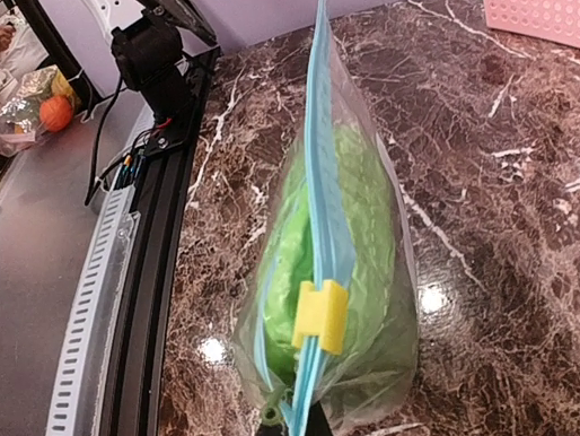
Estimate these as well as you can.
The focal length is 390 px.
does the camera sit more than 0.7 m from pixel [20, 390]
Return a boolean. False
What's the distance to pixel [547, 35] from the camera position (metres)? Approximately 0.370 m
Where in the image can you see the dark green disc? Not found
For this photo, is the yellow slider @ [321, 316] or pixel [370, 104] closer to the camera? The yellow slider @ [321, 316]
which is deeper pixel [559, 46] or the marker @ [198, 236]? Marker not visible
